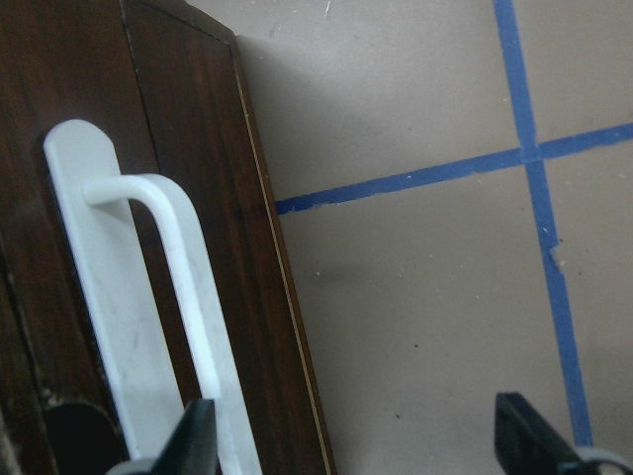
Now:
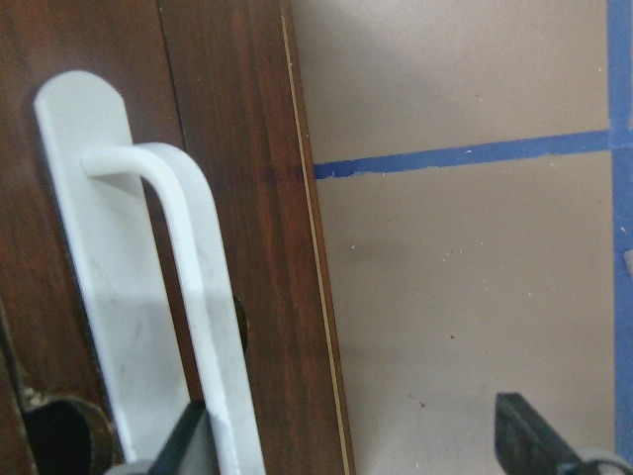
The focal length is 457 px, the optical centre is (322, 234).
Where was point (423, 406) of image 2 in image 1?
[398, 417]
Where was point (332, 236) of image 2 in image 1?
[297, 265]
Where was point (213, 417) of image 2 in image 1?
[211, 402]
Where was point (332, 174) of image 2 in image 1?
[293, 208]
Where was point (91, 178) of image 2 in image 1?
[91, 207]
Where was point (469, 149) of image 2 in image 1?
[409, 175]
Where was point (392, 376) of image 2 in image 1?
[365, 392]
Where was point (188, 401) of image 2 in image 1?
[182, 407]
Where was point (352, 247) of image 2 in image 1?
[317, 274]
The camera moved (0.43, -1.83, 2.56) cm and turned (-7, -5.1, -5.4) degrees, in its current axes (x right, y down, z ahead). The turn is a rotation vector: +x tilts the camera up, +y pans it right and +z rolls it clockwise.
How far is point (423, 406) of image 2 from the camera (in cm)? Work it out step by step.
In image 1: (398, 417)
Lens distortion: small
Without the rotation = (398, 417) rotated by (7, 5.1, 5.4) degrees = (422, 365)
Shift in y = 365 - 406 = -41 px
Pixels from centre = 365 - 234 = 131 px
Depth = (focal length * move down - pixels from centre * move ahead) / shift = (457 * (-1.83) - 131 * 2.56) / (-41) = (-836.31 - 335.36) / (-41) = -1171.67 / (-41) = 28.6 cm
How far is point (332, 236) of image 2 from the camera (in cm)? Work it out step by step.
In image 1: (297, 265)
Lens distortion: small
Without the rotation = (297, 265) rotated by (7, 5.1, 5.4) degrees = (338, 209)
Shift in y = 209 - 236 = -27 px
Pixels from centre = 209 - 234 = -25 px
Depth = (focal length * move down - pixels from centre * move ahead) / shift = (457 * (-1.83) - (-25) * 2.56) / (-27) = (-836.31 - (-64)) / (-27) = -772.31 / (-27) = 28.6 cm
